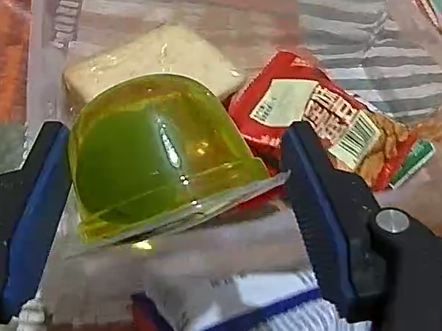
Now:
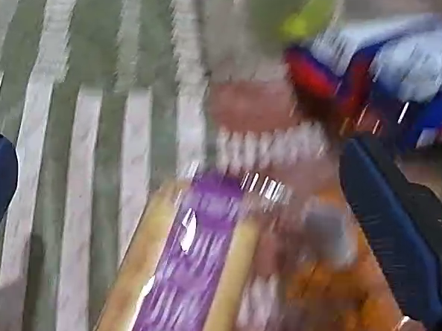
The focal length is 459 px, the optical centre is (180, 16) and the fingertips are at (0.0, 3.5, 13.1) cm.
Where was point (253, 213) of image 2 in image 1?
out of view
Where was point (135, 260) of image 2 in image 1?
out of view
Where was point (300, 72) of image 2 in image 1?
[144, 329]
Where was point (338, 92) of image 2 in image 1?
out of view
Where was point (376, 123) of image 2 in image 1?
out of view
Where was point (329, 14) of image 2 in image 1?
[176, 275]
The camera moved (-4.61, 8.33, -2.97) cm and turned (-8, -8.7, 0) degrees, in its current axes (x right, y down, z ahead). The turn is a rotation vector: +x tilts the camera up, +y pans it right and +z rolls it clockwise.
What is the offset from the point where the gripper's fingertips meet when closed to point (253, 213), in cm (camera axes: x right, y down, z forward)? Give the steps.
In image 1: out of view, so can't triangulate
Depth by eye ≈ 16.9 cm
Right of the camera ≈ 2.9 cm
Down from the camera ≈ 7.9 cm
From the fingertips = (right, down, depth) - fingertips = (2.9, 7.9, 16.9) - (0.0, 3.5, 13.1) = (2.9, 4.4, 3.8) cm
Would closing now pinch that exact spot? no
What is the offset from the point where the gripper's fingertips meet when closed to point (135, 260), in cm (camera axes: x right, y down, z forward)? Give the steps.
In image 1: out of view, so can't triangulate
Depth by eye ≈ 13.9 cm
Right of the camera ≈ -1.5 cm
Down from the camera ≈ 8.3 cm
From the fingertips = (right, down, depth) - fingertips = (-1.5, 8.3, 13.9) - (0.0, 3.5, 13.1) = (-1.5, 4.8, 0.8) cm
Would closing now pinch that exact spot? no
